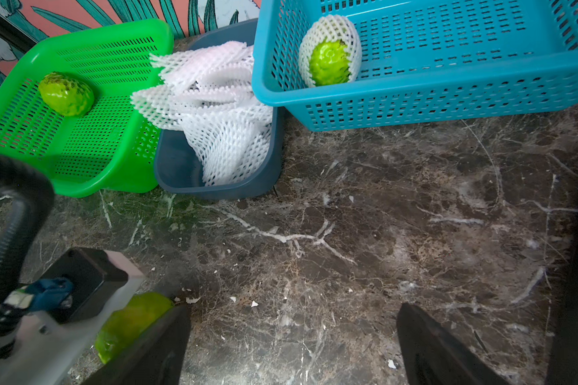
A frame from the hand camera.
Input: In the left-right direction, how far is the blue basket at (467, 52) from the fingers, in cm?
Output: Just about 22.7 cm to the right.
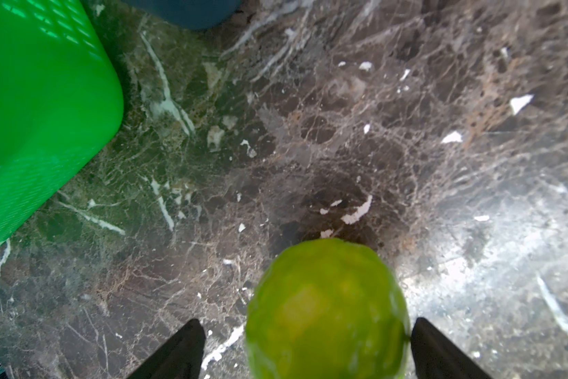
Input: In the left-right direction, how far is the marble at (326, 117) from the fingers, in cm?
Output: Just about 1.1 cm to the right.
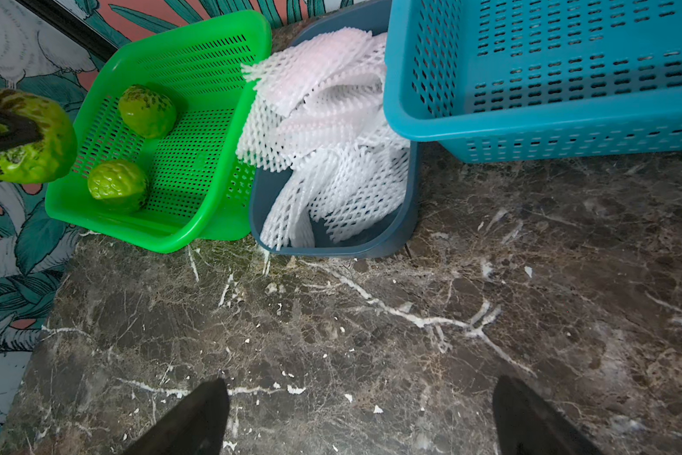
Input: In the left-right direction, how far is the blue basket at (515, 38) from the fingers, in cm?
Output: Just about 15.4 cm to the right.
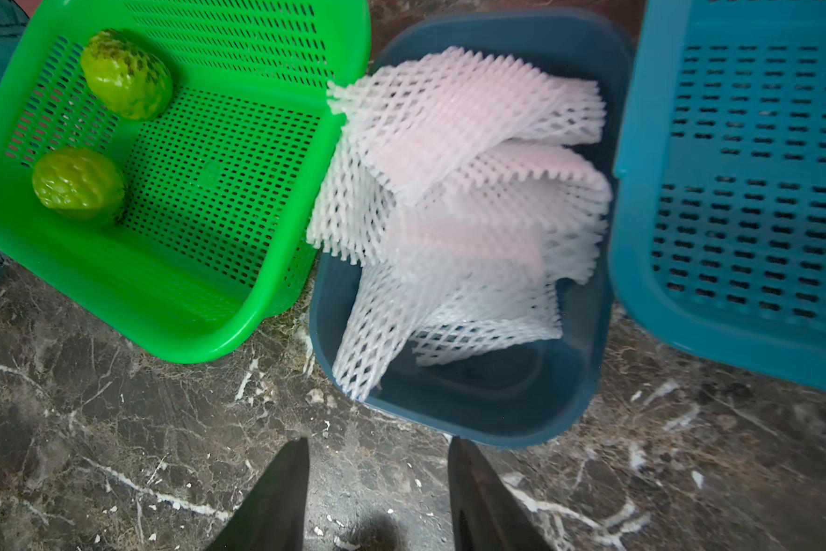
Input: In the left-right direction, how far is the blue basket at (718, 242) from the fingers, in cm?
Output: Just about 21.9 cm to the right.
